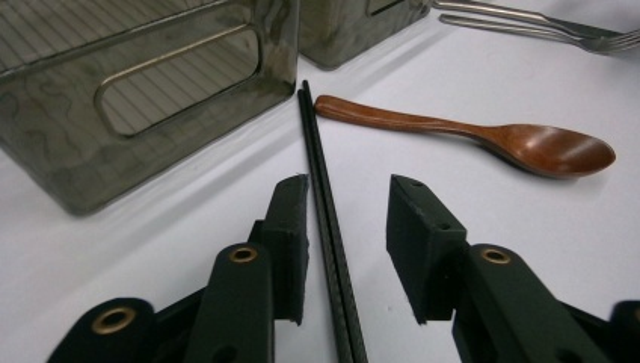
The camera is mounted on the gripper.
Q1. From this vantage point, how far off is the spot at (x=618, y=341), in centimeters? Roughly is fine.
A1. About 6 cm.

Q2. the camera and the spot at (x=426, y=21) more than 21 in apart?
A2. Nope.

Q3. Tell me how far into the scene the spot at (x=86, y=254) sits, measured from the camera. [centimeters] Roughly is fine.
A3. About 15 cm.

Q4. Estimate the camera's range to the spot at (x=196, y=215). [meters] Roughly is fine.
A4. About 0.17 m.

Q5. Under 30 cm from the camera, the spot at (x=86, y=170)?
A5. Yep.

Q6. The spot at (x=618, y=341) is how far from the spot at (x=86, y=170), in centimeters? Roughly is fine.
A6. About 18 cm.

